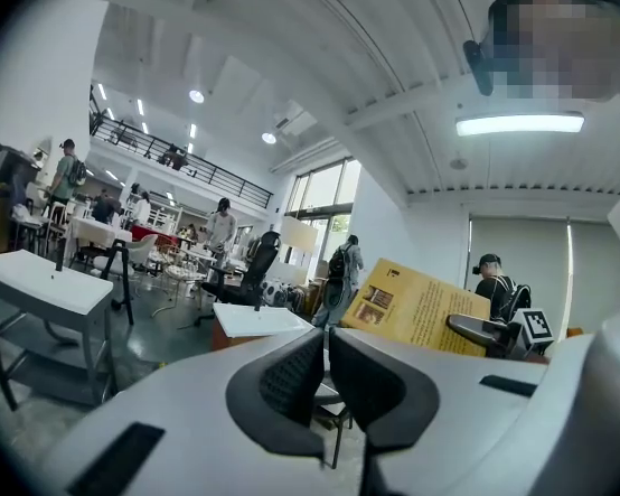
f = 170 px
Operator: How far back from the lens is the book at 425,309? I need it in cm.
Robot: Around 23.1 centimeters.
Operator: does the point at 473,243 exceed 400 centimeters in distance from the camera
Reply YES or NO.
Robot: NO.
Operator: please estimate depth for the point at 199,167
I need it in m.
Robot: Around 5.493 meters.
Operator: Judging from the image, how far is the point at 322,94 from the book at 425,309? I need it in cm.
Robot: Around 209.3 centimeters.
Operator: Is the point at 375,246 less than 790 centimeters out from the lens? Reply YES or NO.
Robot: YES.
